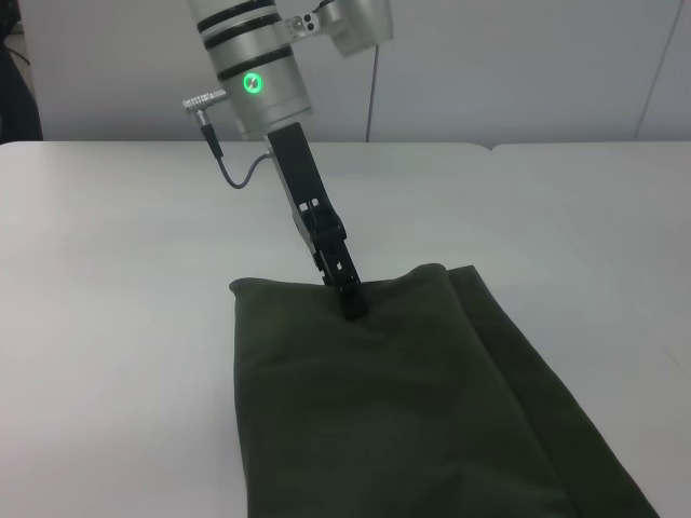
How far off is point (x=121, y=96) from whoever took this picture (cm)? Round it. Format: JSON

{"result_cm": 79}

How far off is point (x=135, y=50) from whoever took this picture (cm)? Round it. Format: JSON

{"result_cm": 76}

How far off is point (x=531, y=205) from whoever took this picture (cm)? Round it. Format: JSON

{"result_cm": 73}

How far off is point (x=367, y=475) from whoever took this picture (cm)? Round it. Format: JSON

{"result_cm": 41}

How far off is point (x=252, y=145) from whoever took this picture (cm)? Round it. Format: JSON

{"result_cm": 81}

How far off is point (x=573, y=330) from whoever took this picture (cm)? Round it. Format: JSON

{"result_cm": 55}

